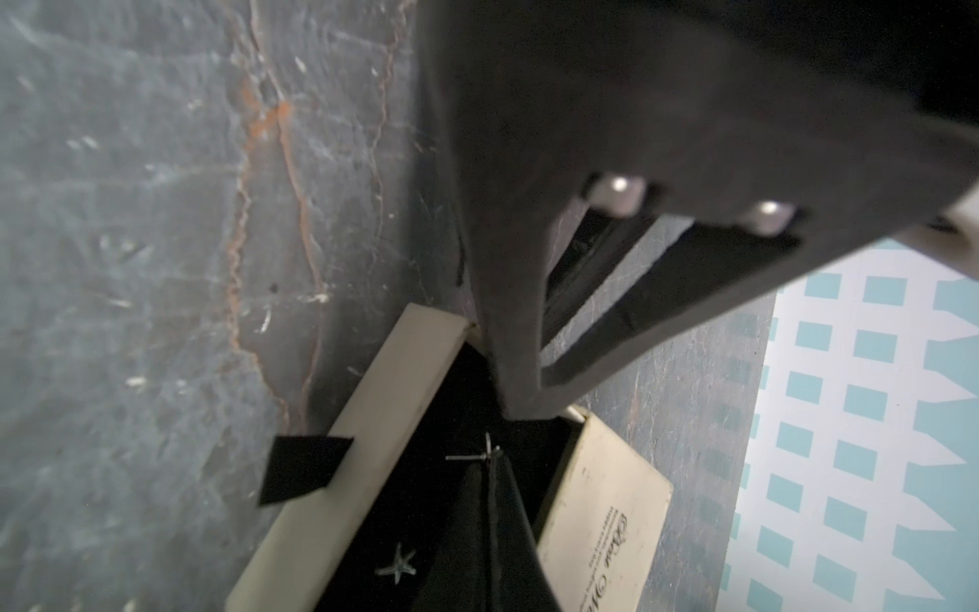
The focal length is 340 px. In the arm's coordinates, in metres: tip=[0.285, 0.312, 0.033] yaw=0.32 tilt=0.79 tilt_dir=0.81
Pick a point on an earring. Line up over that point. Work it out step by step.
Earring: at (468, 457)
Going straight down, the gripper lands at: (439, 456)
Offset right in the picture ~ -0.004 m
Offset up in the picture ~ 0.010 m
Picture right, in the arm's axes = (cos(yaw), sin(yaw)) = (cos(0.32), sin(0.32)) = (0.949, 0.315)
Picture up, in the arm's axes = (-sin(yaw), cos(yaw)) = (-0.315, 0.949)
Move = offset right * picture right + offset up * picture up = -0.004 * (0.949, 0.315) + 0.010 * (-0.315, 0.949) = (-0.007, 0.008) m
New position = tip + move = (0.285, 0.312) + (-0.007, 0.008) = (0.278, 0.320) m
Distance to move = sqrt((-0.007)**2 + 0.008**2) = 0.011 m
Lined up to begin with (within 0.02 m)? 0.011 < 0.02, so yes
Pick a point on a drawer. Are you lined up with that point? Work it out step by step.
Drawer: at (381, 418)
Going straight down, the gripper lands at: (439, 456)
Offset right in the picture ~ -0.026 m
Offset up in the picture ~ 0.026 m
Picture right, in the arm's axes = (cos(yaw), sin(yaw)) = (cos(0.32), sin(0.32)) = (0.949, 0.315)
Picture up, in the arm's axes = (-sin(yaw), cos(yaw)) = (-0.315, 0.949)
Move = offset right * picture right + offset up * picture up = -0.026 * (0.949, 0.315) + 0.026 * (-0.315, 0.949) = (-0.033, 0.016) m
New position = tip + move = (0.285, 0.312) + (-0.033, 0.016) = (0.252, 0.328) m
Distance to move = sqrt((-0.033)**2 + 0.016**2) = 0.037 m
Lined up (within 0.02 m)? 0.037 >= 0.02, so no
